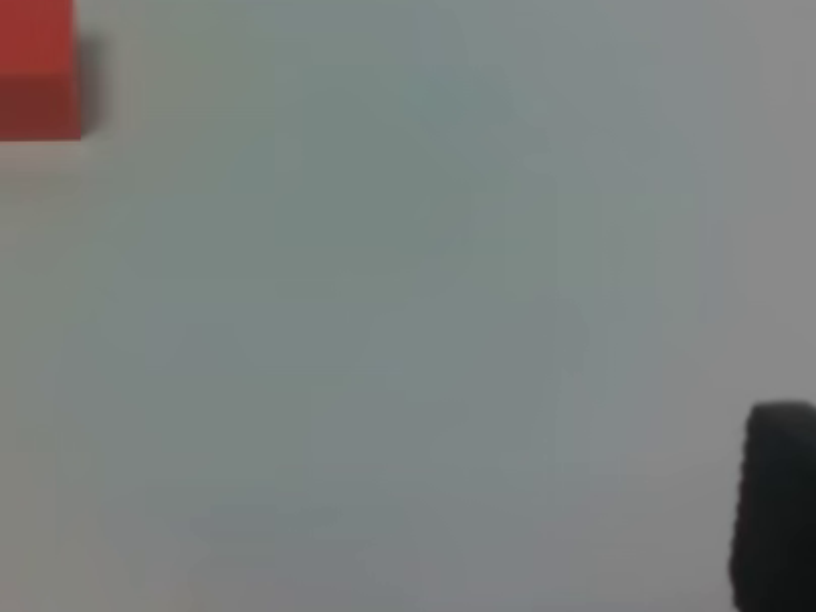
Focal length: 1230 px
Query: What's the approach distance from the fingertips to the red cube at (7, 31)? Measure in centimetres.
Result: 28 centimetres
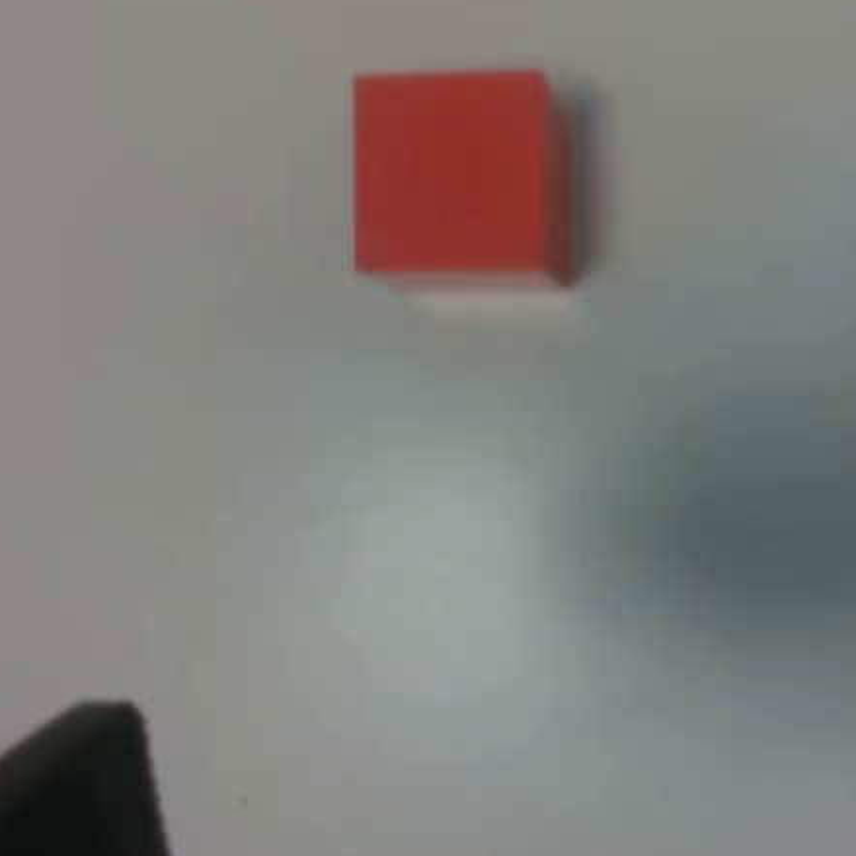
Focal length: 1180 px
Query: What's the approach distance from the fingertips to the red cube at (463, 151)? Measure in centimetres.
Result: 15 centimetres
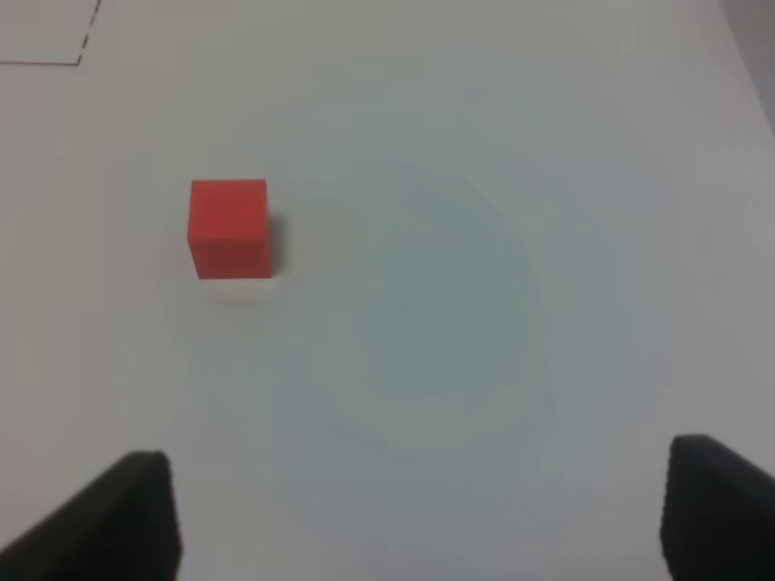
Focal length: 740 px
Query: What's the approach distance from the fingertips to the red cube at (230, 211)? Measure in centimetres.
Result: 28 centimetres
